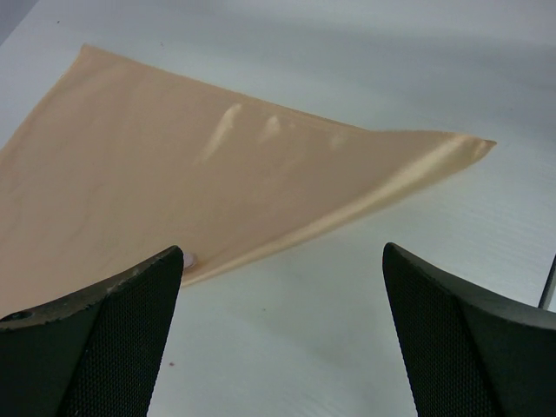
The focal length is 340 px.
Prompt: At what distance from the camera does the point at 465,58 appear?
Response: 11.6 inches

Prompt: How far back from the lens is the point at 82,109?
Response: 15.4 inches

Prompt: If I'm looking through this camera, how far away is the point at 139,249?
Response: 11.8 inches

Prompt: How far back from the lens is the point at 115,67?
Response: 15.9 inches

Prompt: How far apart, point to point, are the point at 465,58 and the point at 325,34?
Response: 5.3 inches

Prompt: Distance from the point at 139,249 to the point at 82,109?
Response: 8.1 inches

Prompt: Please verify whether the lens is less than 8 inches from the point at 397,186.
Response: no

